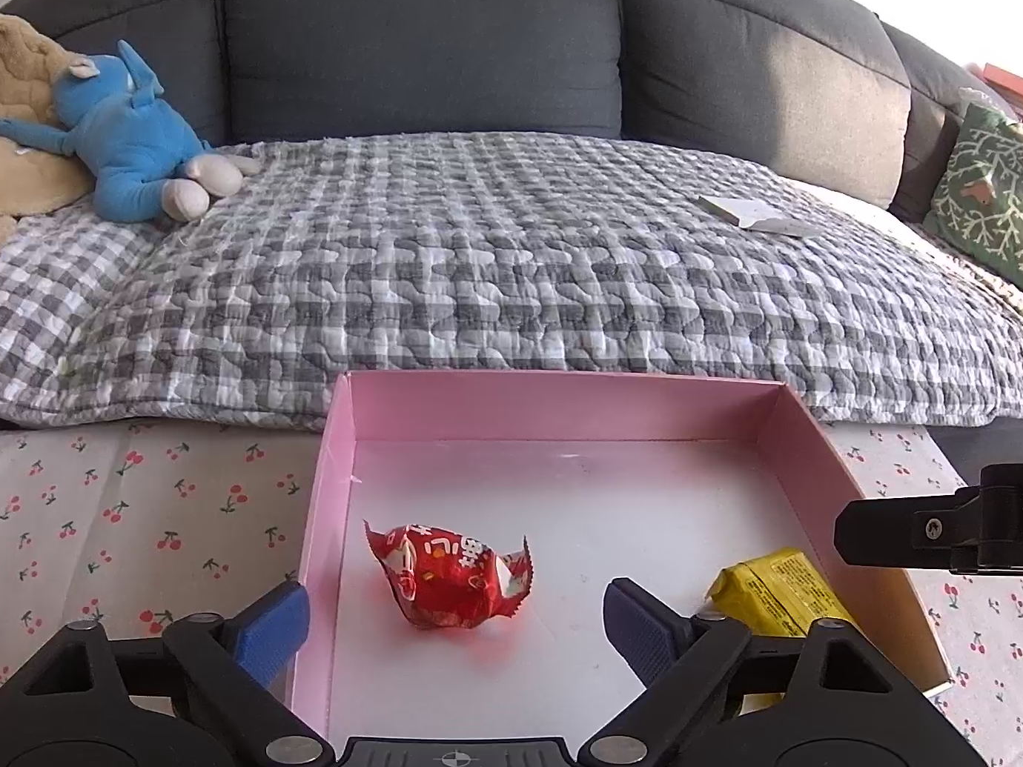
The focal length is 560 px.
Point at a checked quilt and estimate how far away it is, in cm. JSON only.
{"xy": [457, 277], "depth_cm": 32.1}
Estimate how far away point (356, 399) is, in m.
0.273
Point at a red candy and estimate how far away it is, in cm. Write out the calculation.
Location: (450, 573)
Endpoints: (384, 574), (531, 585)
Apparent size = sqrt((531 - 384)^2 + (585 - 574)^2) = 147 px
Real size: about 5.5 cm
Depth = focal length * real size / apparent size = 560 * 5.5 / 147 = 21.0 cm
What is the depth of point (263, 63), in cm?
57.1
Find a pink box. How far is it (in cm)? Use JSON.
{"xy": [820, 455], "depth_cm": 24.7}
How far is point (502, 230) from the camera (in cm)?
36.1
